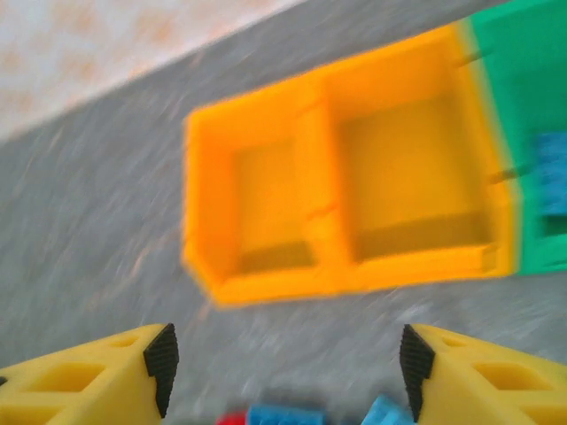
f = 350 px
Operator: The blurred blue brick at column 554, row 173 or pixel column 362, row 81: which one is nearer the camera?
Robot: the blurred blue brick at column 554, row 173
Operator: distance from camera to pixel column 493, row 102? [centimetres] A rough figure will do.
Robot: 22 centimetres
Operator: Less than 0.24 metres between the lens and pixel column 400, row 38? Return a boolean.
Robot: false
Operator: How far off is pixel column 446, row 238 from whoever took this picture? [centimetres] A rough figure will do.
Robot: 28 centimetres
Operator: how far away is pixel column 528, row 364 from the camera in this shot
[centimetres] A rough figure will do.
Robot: 7 centimetres
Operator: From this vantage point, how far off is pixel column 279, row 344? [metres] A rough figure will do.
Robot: 0.32 metres
